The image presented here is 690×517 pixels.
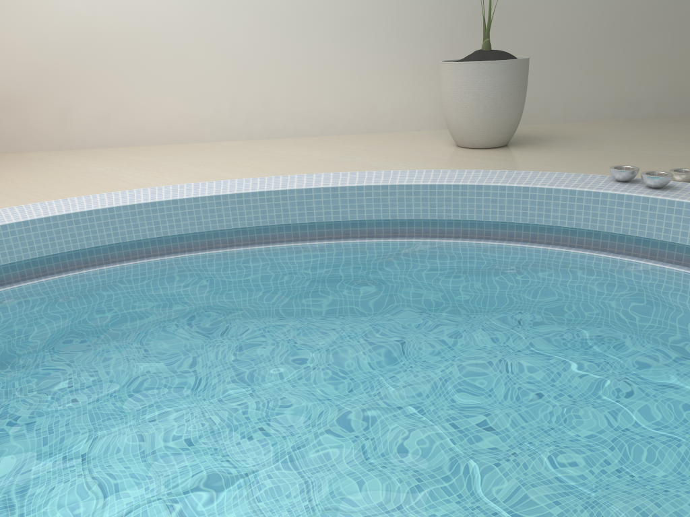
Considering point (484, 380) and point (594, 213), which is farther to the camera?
point (594, 213)

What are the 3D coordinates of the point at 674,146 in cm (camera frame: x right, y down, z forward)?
(236, -80, 428)

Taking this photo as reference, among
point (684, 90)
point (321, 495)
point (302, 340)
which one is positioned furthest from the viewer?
point (684, 90)

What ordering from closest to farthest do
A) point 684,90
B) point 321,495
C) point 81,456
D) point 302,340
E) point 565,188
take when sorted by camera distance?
point 321,495, point 81,456, point 302,340, point 565,188, point 684,90

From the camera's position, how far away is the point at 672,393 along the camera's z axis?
1.88m

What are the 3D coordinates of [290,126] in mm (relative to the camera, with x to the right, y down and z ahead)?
(-511, -1226, 5563)

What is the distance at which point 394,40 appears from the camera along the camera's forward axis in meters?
5.31

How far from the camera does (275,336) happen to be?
2384 mm

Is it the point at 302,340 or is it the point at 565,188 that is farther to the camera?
the point at 565,188

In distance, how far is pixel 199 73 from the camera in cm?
539

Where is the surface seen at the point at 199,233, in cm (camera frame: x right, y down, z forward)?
(-84, -14, 343)

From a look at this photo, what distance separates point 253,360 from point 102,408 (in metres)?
0.54

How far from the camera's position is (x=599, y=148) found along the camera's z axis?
435 cm

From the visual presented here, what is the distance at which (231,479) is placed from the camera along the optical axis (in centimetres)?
161

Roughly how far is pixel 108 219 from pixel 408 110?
322cm

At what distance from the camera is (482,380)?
2005 millimetres

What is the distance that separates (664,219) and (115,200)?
2776mm

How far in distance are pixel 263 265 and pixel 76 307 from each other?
3.01 feet

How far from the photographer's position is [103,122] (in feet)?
18.1

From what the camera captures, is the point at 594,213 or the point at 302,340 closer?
the point at 302,340

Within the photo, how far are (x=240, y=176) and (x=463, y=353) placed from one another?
2.38 meters

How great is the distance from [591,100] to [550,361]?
4.19 m

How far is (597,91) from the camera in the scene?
5495mm
